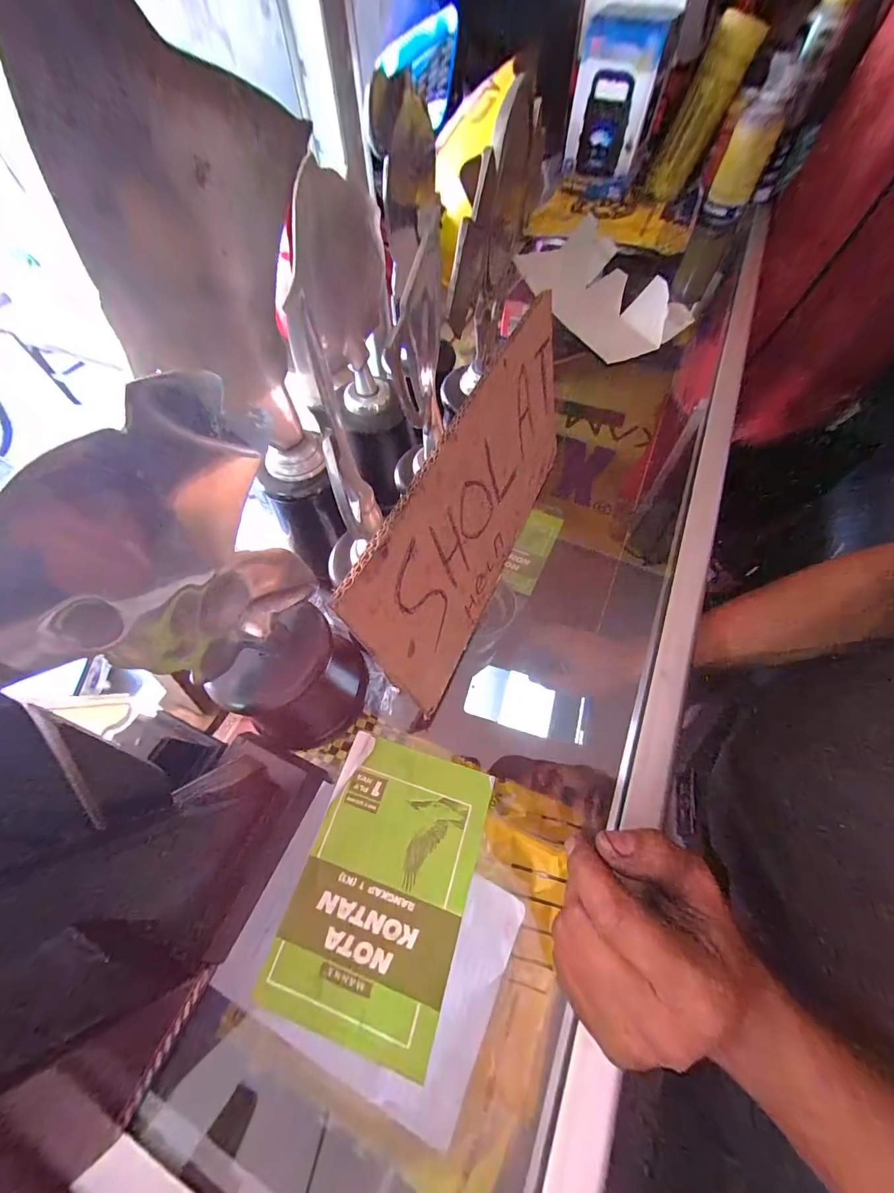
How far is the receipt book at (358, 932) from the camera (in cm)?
25.2
